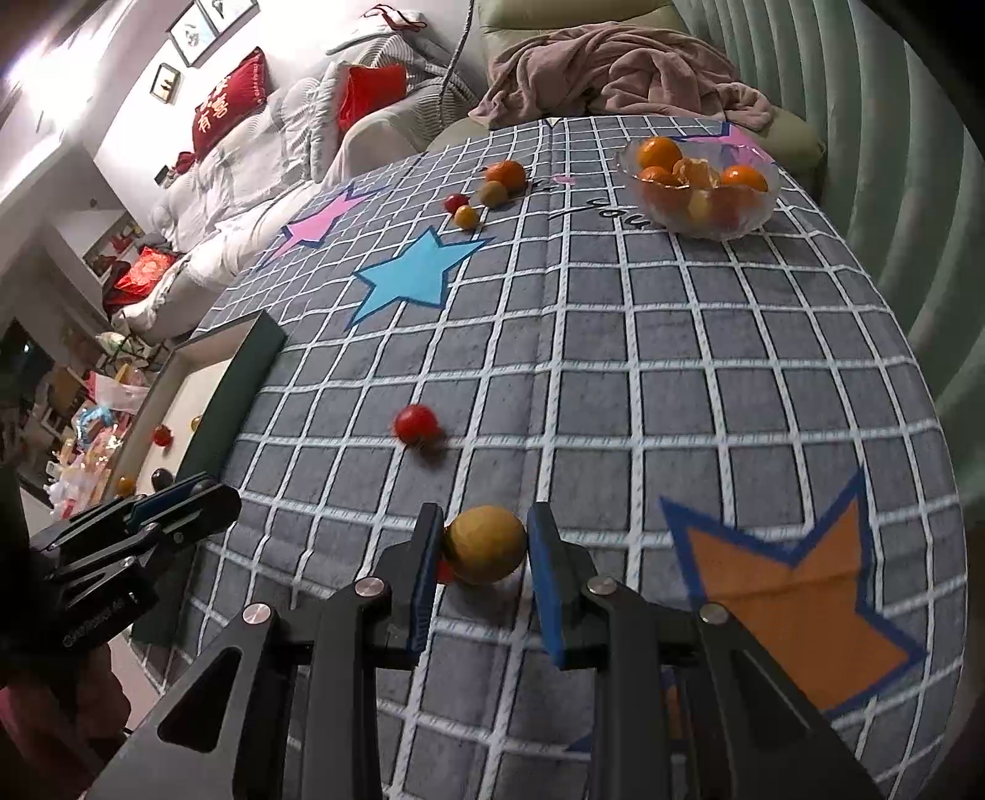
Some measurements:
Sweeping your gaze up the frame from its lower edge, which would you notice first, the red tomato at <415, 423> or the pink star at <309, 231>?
the red tomato

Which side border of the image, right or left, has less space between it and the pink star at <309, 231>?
left

